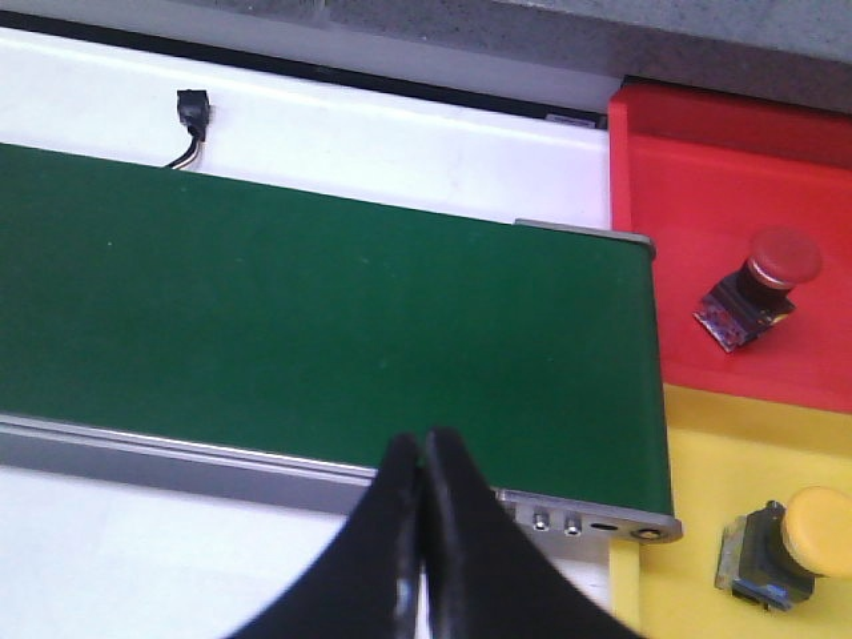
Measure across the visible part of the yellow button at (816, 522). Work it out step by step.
Physical span ~ 3.5 cm
Opposite edges: (816, 487), (816, 573)
Apparent span = 573 - 487 = 86 px
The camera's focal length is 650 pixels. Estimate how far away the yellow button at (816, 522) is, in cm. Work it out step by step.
Distance = focal length * physical span / apparent span = 650 * 3.5 / 86 = 26.5 cm
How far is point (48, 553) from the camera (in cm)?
31.2
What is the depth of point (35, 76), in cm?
49.1
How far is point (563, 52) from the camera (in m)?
0.46
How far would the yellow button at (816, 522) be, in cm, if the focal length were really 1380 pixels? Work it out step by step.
Distance = focal length * physical span / apparent span = 1380 * 3.5 / 86 = 56.2 cm
